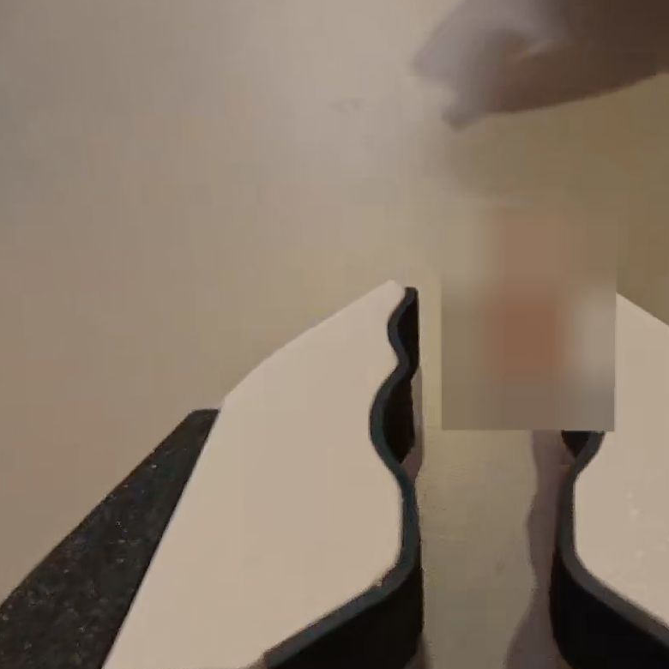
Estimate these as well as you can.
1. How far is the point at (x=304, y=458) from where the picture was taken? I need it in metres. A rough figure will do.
0.09 m
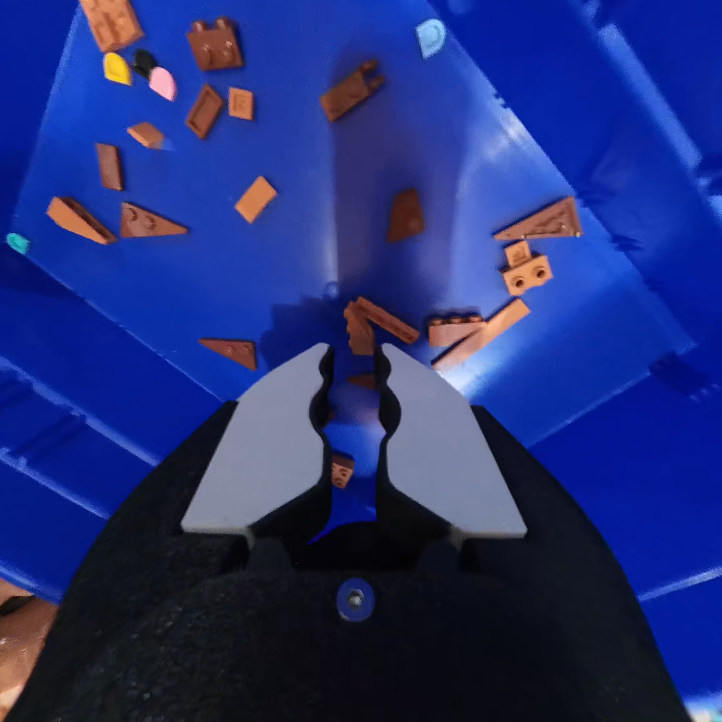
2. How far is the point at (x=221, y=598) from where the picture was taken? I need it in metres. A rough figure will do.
0.05 m
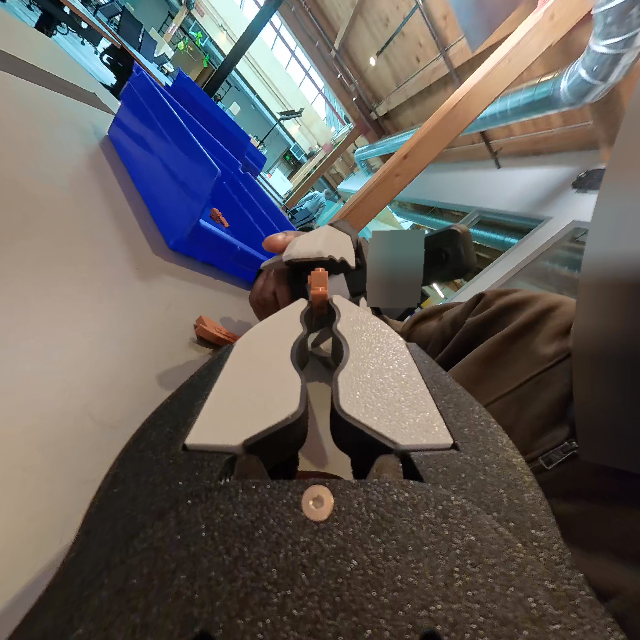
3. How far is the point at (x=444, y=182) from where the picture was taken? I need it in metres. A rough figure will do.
4.03 m
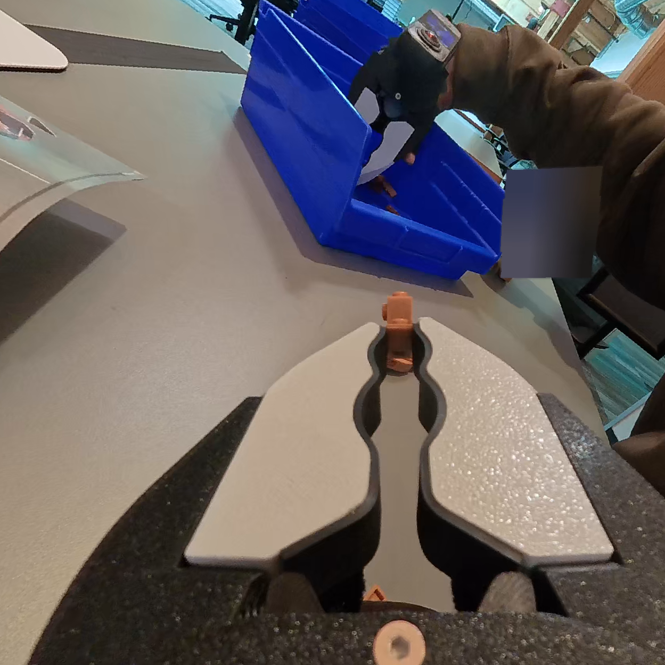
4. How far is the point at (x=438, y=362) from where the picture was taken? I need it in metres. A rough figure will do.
0.10 m
